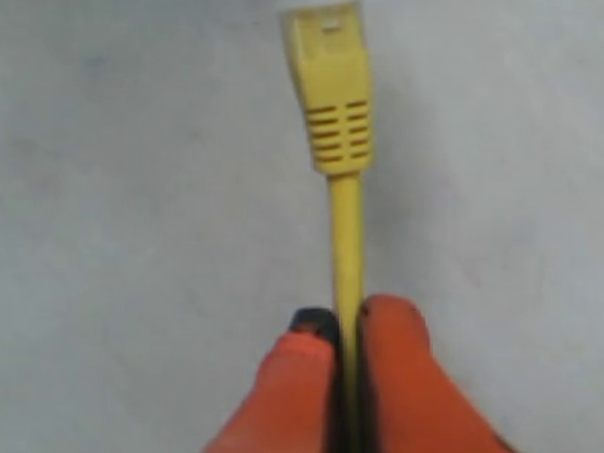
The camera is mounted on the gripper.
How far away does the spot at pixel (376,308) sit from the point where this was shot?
Roughly 11.6 centimeters from the viewpoint.
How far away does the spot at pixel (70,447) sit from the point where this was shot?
Roughly 16.7 centimeters from the viewpoint.
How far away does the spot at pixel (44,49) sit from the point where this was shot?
Roughly 15.0 centimeters from the viewpoint.
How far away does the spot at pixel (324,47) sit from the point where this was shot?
Roughly 10.9 centimeters from the viewpoint.
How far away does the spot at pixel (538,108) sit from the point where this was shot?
Roughly 16.1 centimeters from the viewpoint.
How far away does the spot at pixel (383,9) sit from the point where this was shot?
Roughly 15.4 centimeters from the viewpoint.
